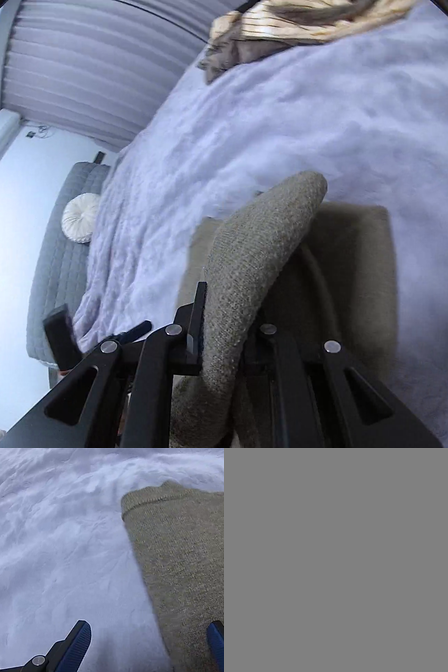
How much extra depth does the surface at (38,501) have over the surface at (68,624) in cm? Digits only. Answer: 7.8
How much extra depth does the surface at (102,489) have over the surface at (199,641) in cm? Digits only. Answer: 10.2
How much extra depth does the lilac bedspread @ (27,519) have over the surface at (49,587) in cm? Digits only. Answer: 4.4
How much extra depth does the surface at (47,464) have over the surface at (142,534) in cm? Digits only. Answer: 8.5
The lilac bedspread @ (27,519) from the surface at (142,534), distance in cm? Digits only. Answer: 15.8
